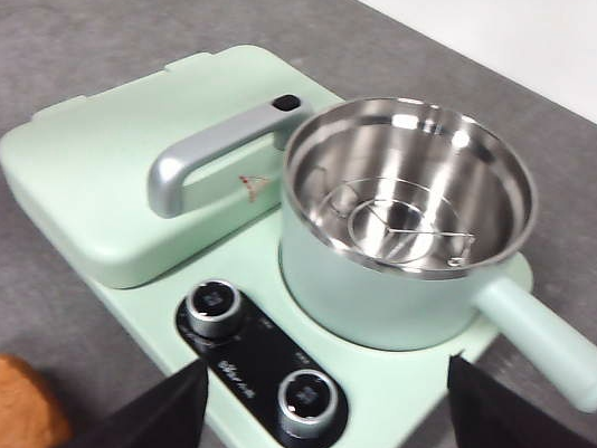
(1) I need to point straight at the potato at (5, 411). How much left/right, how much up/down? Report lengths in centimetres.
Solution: Needs 18.5 centimeters to the left and 11.7 centimeters down to point at the potato at (5, 411).
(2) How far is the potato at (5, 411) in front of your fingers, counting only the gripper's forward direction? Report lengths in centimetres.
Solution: That'd be 13.3 centimeters.
